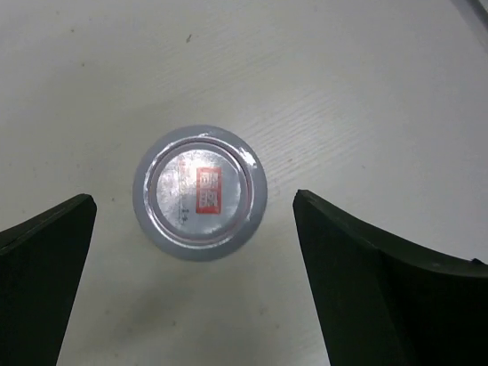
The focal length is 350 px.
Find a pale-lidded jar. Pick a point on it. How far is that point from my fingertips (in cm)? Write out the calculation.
Where the fingertips would meet: pixel (193, 200), depth ≈ 14.9 cm
Pale-lidded jar: pixel (198, 192), depth ≈ 15.5 cm
Ahead = object depth - fingertip depth = 15.5 - 14.9 = 0.6 cm
Right of the fingertips ≈ 0.2 cm
Down from the fingertips ≈ -0.3 cm
Straight-line distance = √(ahead² + right² + down²) = √(0.6² + 0.2² + (-0.3)²) = 0.7 cm
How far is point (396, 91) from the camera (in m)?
0.251
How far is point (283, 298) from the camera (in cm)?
23.3
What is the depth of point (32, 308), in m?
0.096
